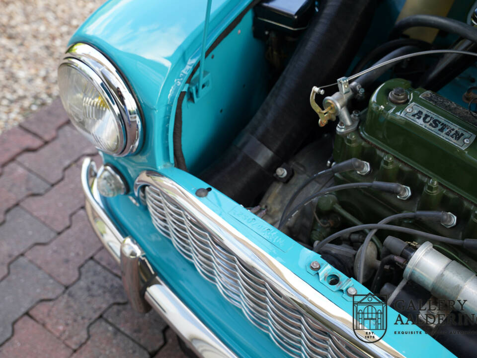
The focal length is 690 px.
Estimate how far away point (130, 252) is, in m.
1.139
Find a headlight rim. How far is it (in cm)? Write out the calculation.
Pixel: (111, 93)
Edge pixels: (80, 42), (140, 146)
Span in the image = sqrt((140 - 80)**2 + (146 - 42)**2) = 120 px
Real span ~ 17.8 cm
Depth = focal length * real span / span in the image = 690 * 17.8 / 120 = 102.3 cm
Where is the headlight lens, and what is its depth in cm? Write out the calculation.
Pixel: (99, 101)
Edge pixels: (69, 48), (128, 153)
Span in the image = sqrt((128 - 69)**2 + (153 - 48)**2) = 120 px
Real span ~ 18.2 cm
Depth = focal length * real span / span in the image = 690 * 18.2 / 120 = 104.7 cm
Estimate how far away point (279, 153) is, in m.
1.133
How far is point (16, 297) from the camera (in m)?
1.424
